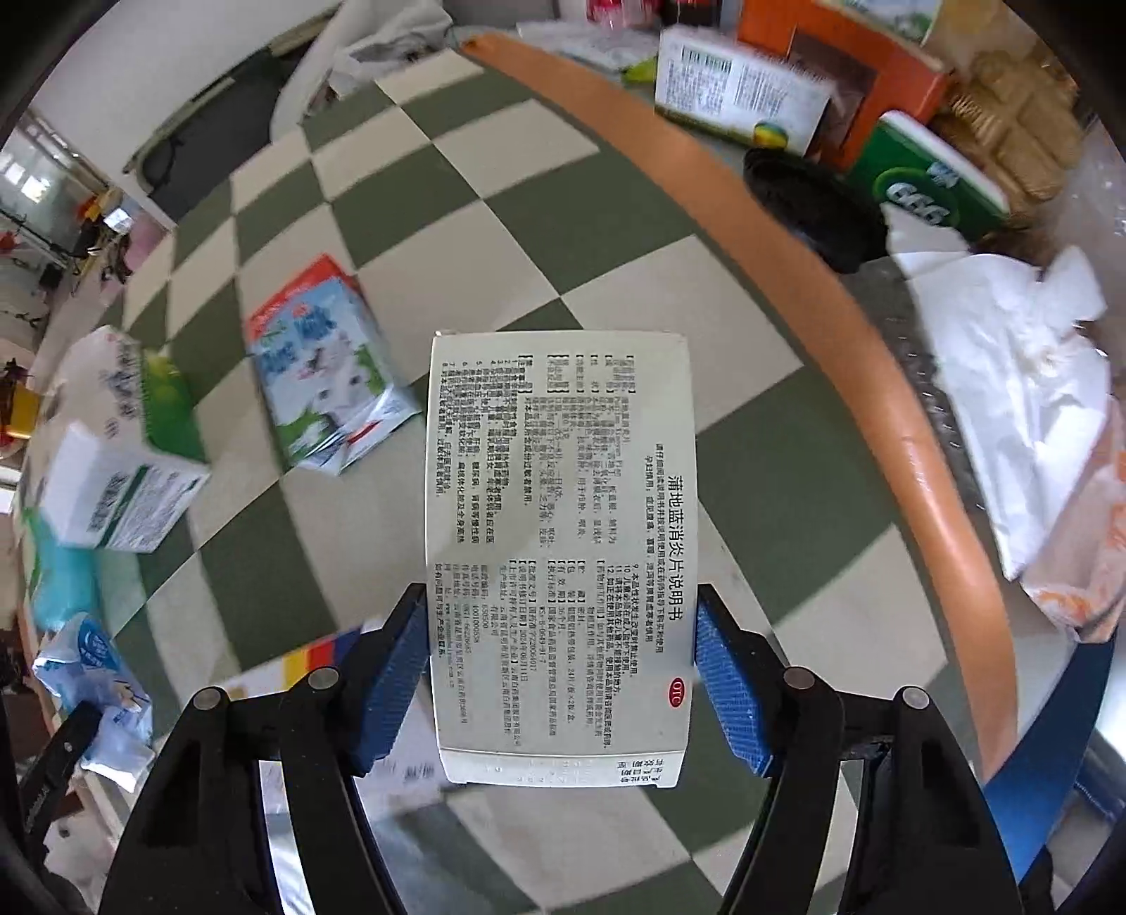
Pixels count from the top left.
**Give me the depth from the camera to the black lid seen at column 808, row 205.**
16.5 centimeters

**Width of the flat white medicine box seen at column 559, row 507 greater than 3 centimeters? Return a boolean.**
true

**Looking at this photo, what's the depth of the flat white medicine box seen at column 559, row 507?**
10.7 centimeters

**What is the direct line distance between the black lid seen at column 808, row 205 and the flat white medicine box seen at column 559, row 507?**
20.6 centimeters

